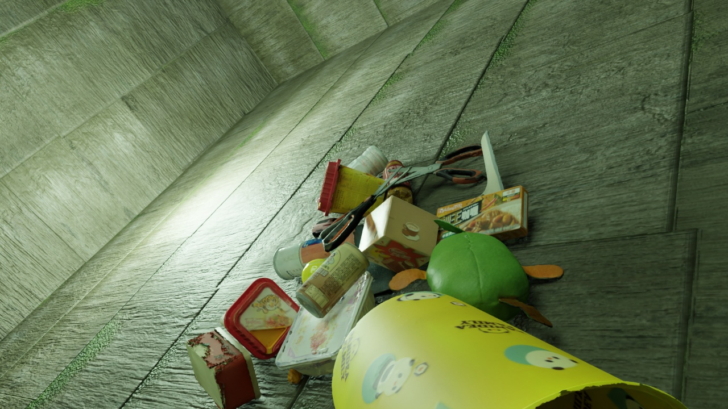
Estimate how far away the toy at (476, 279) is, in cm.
68.3
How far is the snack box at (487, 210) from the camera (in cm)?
80.9
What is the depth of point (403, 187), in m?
1.080
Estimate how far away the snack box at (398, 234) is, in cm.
84.3
